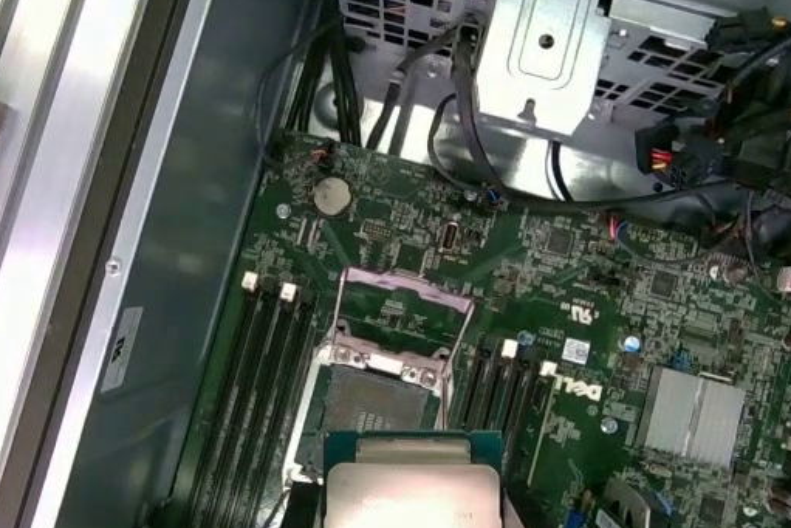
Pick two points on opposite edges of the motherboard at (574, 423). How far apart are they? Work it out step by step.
Actual size ≈ 30.4 cm
Endpoints: (215, 335), (783, 475)
Size in the image = √((783 − 215)² + (475 − 335)²) = 585 px
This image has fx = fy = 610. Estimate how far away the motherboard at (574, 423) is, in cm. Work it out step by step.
Distance = focal length × actual size ÷ size in the image = 610 × 30.4 ÷ 585 = 31.7 cm
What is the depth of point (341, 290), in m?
0.32
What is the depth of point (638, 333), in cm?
31.9
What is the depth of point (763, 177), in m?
0.26
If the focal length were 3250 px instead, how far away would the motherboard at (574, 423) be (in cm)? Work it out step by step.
Distance = focal length × actual size ÷ size in the image = 3250 × 30.4 ÷ 585 = 168.9 cm
